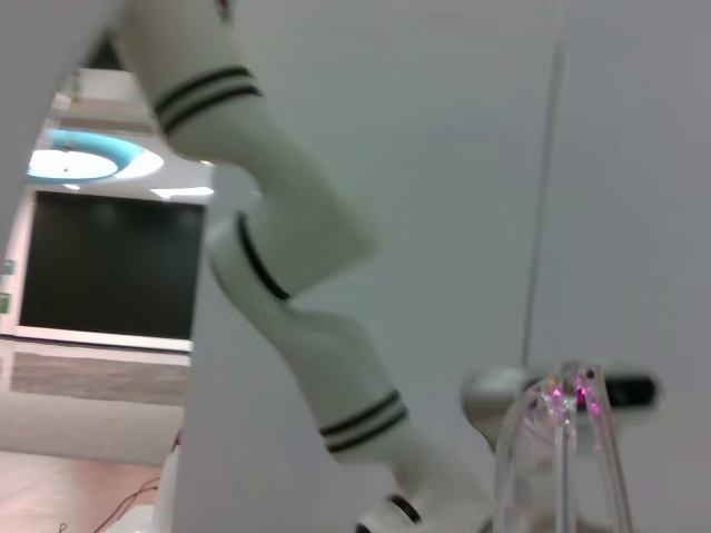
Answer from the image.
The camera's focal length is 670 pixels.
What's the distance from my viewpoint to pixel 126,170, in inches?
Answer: ~190.3 in
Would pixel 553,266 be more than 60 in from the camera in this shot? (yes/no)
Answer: No
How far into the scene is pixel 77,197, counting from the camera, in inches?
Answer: ~206.8 in
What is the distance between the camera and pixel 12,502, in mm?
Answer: ~2835 mm
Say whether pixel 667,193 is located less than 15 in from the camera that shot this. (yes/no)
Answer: No
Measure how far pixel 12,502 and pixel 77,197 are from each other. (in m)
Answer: ~2.938 m
